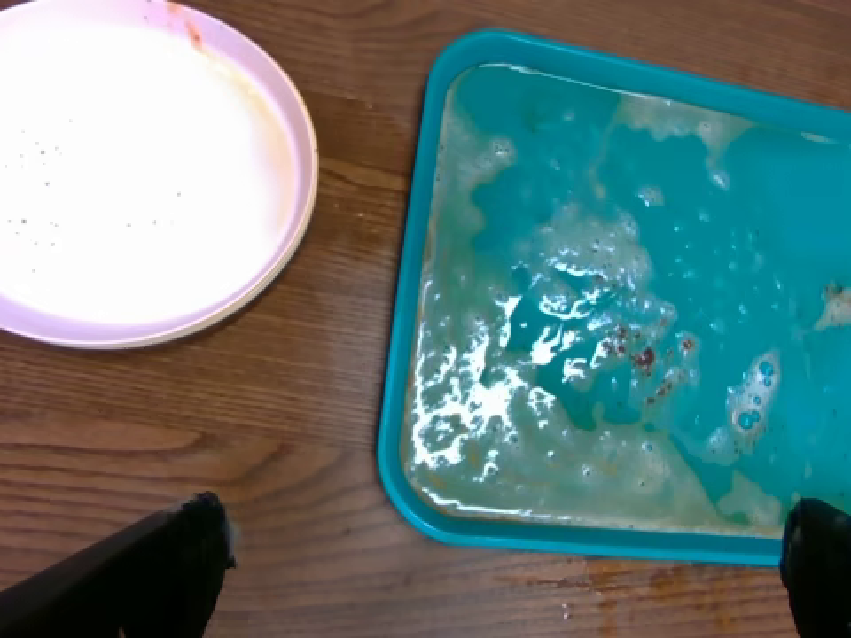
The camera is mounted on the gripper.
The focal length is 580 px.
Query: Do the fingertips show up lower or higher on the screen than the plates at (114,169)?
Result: In the camera image, the fingertips appear lower than the plates at (114,169).
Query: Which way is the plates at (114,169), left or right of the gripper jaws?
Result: Left.
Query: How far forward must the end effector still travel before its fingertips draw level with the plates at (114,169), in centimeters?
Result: About 23.2 centimeters along the axis.
